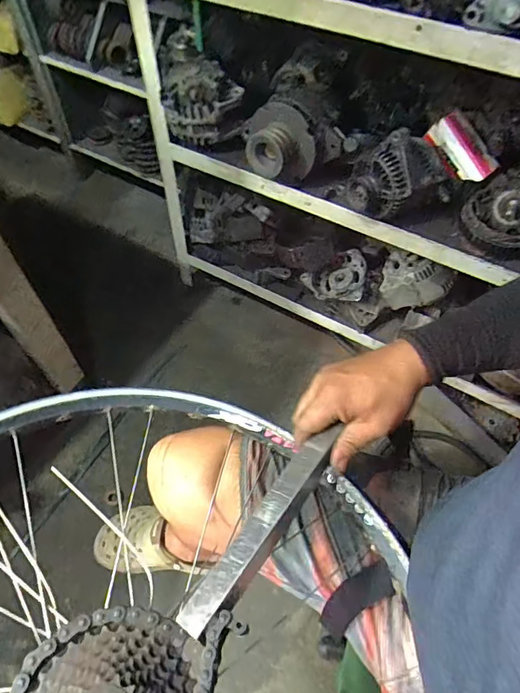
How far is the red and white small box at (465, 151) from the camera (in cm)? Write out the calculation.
Edge pixels: (439, 119), (483, 181)
True span ~ 13.3 cm
Span in the image = sqrt((483 - 439)**2 + (181 - 119)**2) = 76 px
Focal length ~ 460 px
Depth = focal length * true span / span in the image = 460 * 13.3 / 76 = 80.5 cm
